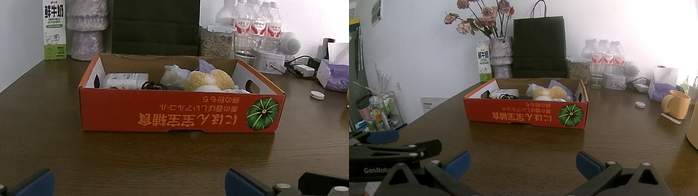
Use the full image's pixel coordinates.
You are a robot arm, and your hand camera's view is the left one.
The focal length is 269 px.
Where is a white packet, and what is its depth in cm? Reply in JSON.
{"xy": [126, 81], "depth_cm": 50.6}
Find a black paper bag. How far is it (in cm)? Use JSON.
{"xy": [156, 4], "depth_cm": 73.8}
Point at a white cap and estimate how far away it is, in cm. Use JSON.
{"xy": [316, 95], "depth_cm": 58.8}
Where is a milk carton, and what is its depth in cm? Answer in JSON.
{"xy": [54, 27], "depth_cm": 78.6}
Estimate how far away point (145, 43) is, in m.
0.782
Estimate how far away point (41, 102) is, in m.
0.513
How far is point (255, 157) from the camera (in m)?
0.355
